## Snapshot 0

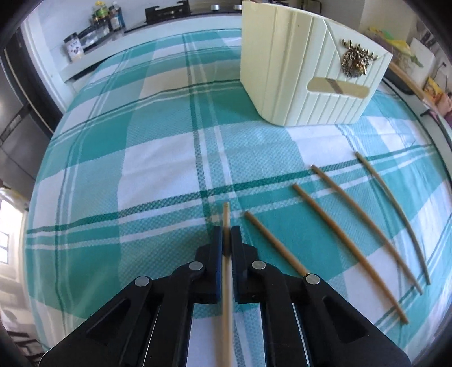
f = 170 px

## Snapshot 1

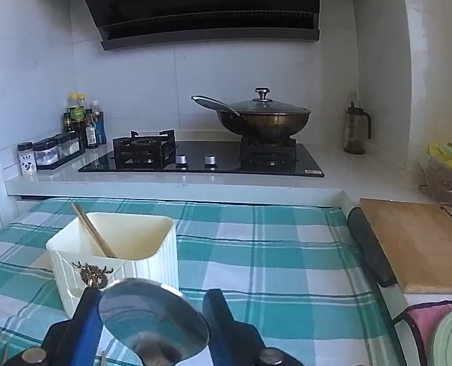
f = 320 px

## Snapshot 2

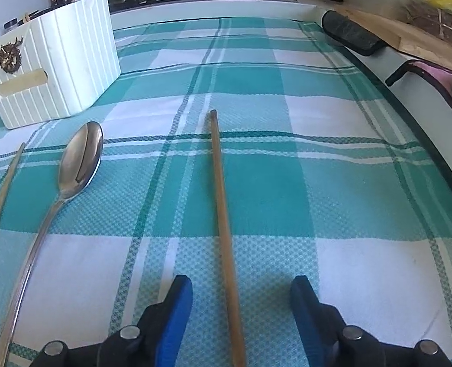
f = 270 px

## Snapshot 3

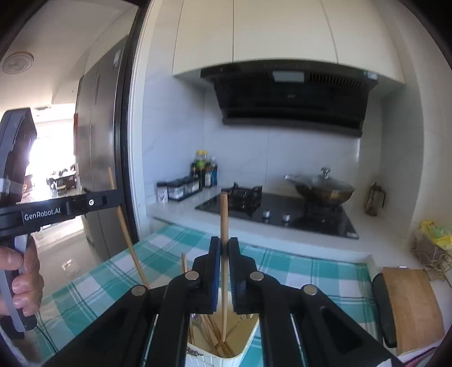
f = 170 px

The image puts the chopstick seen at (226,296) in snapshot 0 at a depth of 10.2 cm.
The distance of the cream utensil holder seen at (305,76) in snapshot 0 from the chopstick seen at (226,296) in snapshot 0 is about 18.3 cm.
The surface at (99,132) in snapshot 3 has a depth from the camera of 83.5 cm.
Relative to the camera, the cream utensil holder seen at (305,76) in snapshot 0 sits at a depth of 11.6 cm.
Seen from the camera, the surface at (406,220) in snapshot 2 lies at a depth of 13.7 cm.
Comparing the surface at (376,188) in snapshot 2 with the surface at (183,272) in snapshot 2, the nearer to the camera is the surface at (183,272) in snapshot 2.
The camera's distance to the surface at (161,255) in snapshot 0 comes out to 11.8 cm.
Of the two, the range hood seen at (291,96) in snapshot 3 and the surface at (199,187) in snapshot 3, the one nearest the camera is the range hood seen at (291,96) in snapshot 3.
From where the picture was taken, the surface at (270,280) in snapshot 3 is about 7.4 cm away.
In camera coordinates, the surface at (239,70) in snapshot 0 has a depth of 23.5 cm.
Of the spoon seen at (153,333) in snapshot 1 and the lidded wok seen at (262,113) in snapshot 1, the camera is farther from the lidded wok.
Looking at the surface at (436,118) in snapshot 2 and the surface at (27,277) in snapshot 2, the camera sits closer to the surface at (27,277) in snapshot 2.
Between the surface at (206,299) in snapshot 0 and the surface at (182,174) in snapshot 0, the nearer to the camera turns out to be the surface at (206,299) in snapshot 0.
